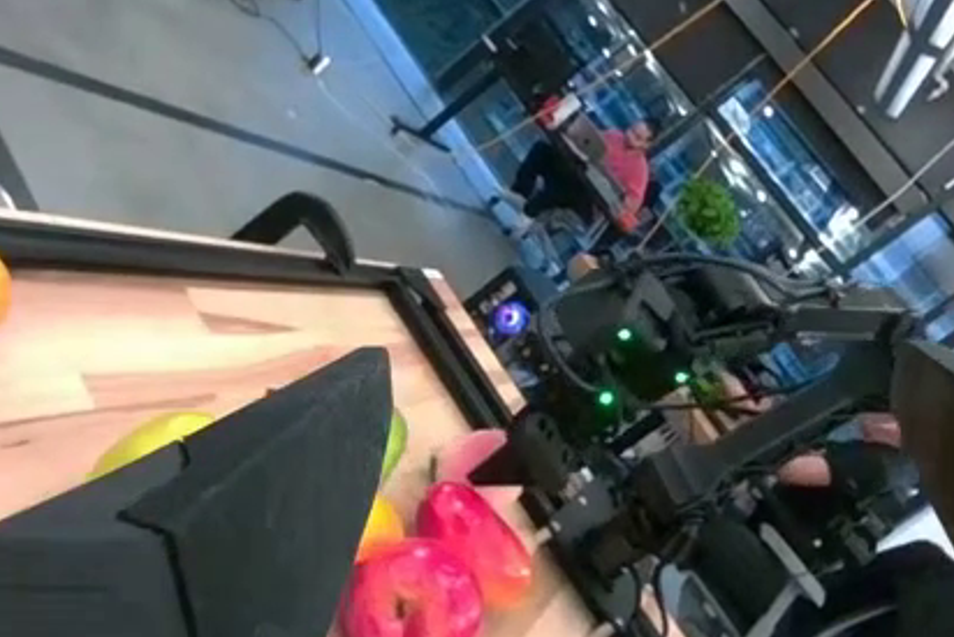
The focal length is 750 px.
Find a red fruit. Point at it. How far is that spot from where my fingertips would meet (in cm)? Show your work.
Where the fingertips would meet: pixel (643, 380), depth ≈ 11.0 cm
Red fruit: pixel (461, 522), depth ≈ 54.9 cm
Forward = object depth − fingertip depth = 54.9 − 11.0 = 43.9 cm
Right of the fingertips ≈ -9.2 cm
Down from the fingertips ≈ 18.1 cm
Distance = √(forward² + right² + down²) = √(43.9² + (-9.2)² + 18.1²) = 48.4 cm
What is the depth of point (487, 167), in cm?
471.9
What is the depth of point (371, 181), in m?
3.629
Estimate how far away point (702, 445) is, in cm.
74.1
